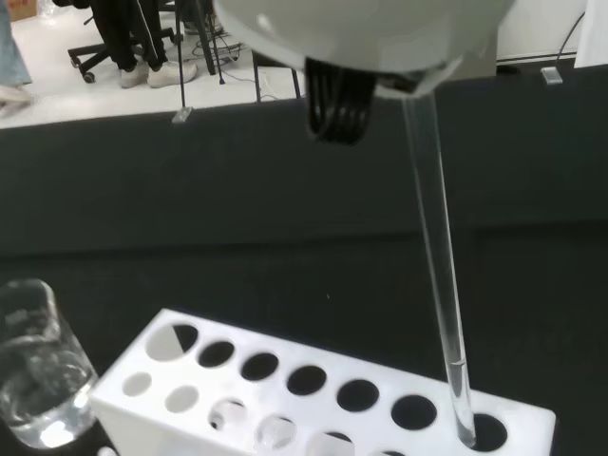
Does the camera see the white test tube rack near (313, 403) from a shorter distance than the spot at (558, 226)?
yes
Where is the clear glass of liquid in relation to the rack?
The glass is next to the left end of the rack.
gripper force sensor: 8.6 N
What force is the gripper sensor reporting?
The gripper sensor is reporting a force of 8.6 N.
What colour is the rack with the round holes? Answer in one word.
White
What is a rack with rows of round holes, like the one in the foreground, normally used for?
holding test tubes
